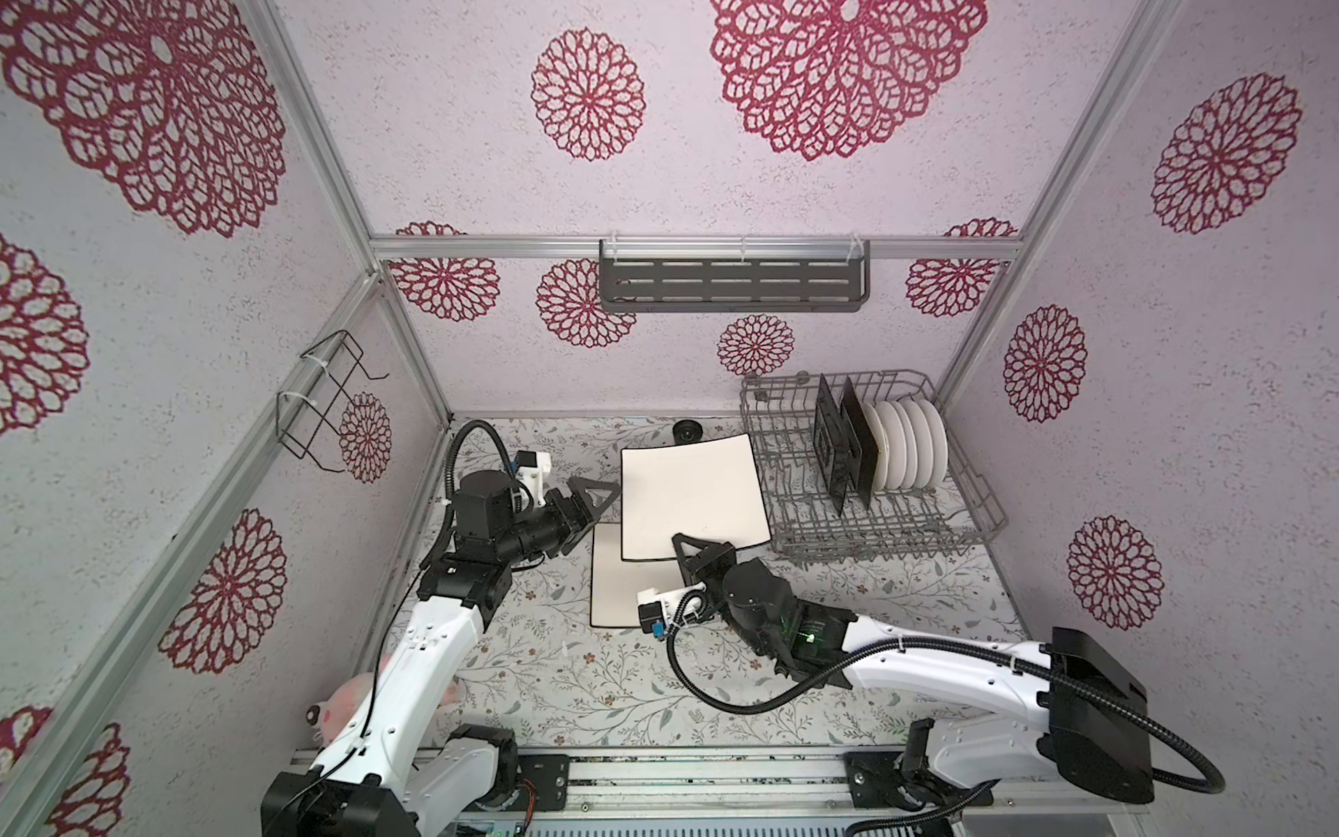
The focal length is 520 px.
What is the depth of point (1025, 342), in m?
0.985
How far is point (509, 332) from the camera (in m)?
1.106
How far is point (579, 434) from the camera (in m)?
1.202
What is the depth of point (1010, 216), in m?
0.925
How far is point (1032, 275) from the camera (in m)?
0.964
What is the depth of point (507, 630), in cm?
90.4
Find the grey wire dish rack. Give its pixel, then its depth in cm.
(866, 466), 98.1 cm
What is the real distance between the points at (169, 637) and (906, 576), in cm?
108.2
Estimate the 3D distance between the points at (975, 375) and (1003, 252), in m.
0.282
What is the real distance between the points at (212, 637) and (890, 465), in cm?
108.2
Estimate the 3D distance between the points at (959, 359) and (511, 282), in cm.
96.3
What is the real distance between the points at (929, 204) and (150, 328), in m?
1.117
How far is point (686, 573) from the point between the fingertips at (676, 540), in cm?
9.4
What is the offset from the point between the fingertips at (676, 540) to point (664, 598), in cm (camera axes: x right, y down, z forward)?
-1.7, 6.0, -9.7
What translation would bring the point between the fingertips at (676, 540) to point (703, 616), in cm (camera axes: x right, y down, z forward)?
3.1, 7.9, -10.7
